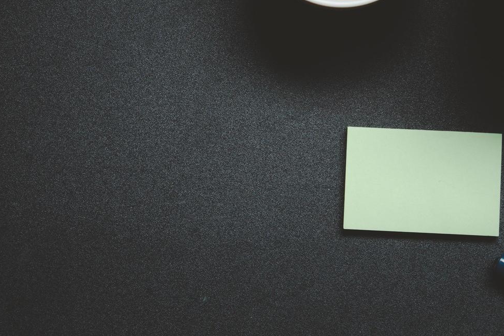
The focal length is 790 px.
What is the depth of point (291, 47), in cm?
39.7
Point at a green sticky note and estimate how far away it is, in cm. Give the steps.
Pixel: (421, 181)
Endpoints: (346, 176), (500, 185)
Apparent span = √((500 - 346)² + (185 - 176)²) = 154 px
Real span ≈ 7.6 cm
Distance from the camera = focal length × real span / apparent span = 790 × 7.6 / 154 = 39.0 cm
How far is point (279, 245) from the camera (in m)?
0.395
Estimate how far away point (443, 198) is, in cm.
39.0
